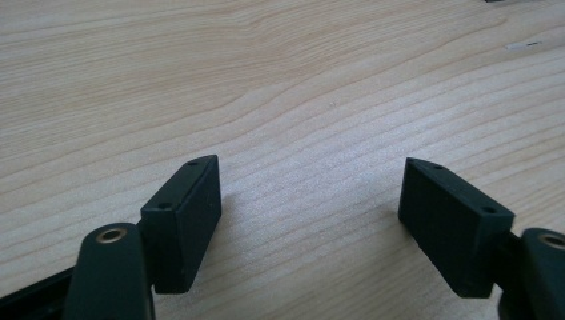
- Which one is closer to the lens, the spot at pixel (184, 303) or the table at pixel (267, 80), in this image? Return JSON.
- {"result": "spot at pixel (184, 303)"}
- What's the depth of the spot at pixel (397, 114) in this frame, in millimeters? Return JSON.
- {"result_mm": 132}
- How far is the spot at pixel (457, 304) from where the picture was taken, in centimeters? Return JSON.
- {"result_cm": 9.2}
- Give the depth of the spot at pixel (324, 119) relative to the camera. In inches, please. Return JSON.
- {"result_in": 5.1}
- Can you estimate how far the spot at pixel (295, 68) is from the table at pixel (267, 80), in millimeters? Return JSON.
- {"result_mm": 16}
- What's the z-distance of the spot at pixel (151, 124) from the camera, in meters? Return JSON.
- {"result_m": 0.129}
